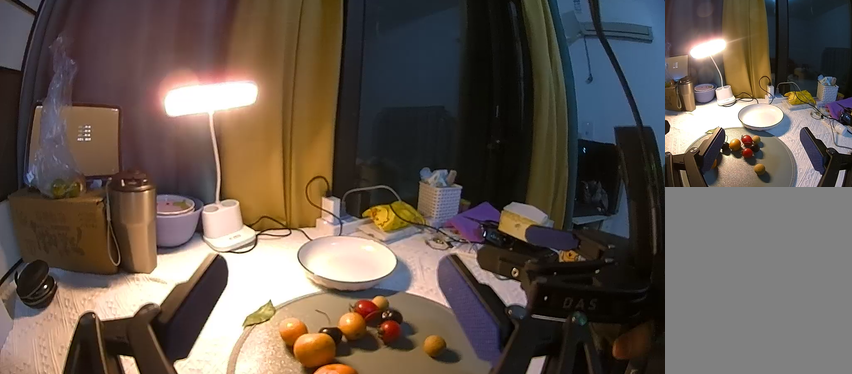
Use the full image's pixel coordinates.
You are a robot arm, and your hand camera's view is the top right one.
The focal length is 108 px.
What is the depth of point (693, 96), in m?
0.457
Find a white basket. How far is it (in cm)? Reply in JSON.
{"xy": [827, 91], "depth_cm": 47.4}
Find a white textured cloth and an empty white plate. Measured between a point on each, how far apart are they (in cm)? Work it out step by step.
White textured cloth: at (798, 124), depth ~ 39.5 cm
Empty white plate: at (761, 116), depth ~ 44.7 cm
Offset in the image plane ~ 14.9 cm
Depth offset = 44.7 - 39.5 = 5.2 cm
Straight-line distance = sqrt(offset in the image plane**2 + depth offset**2) = sqrt(14.9**2 + 5.2**2) = 15.8 cm
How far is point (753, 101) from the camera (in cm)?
60.4
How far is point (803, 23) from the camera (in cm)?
51.5
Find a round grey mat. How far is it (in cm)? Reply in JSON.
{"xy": [743, 181], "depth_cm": 18.6}
